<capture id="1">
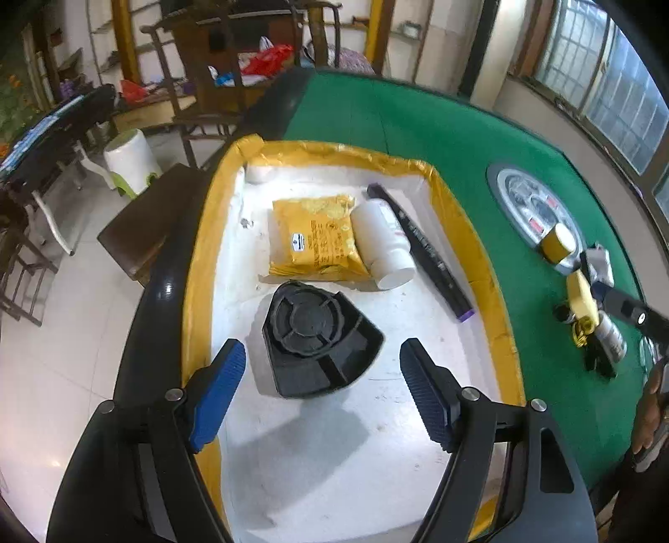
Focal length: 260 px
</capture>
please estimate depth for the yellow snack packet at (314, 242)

roughly 16.1 cm

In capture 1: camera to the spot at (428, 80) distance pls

roughly 154.7 cm

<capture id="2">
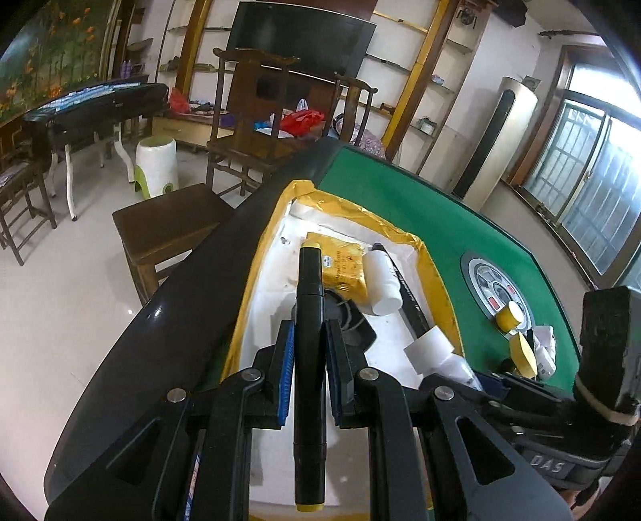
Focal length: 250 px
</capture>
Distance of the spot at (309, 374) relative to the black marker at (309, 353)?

roughly 0.9 cm

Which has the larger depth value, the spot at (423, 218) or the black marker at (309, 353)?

the spot at (423, 218)

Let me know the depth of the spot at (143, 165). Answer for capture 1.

roughly 110.8 cm

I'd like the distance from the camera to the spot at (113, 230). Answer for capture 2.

roughly 105.9 cm

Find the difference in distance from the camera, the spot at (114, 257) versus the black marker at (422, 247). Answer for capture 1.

roughly 30.7 cm

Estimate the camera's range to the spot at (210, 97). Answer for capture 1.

roughly 78.3 cm

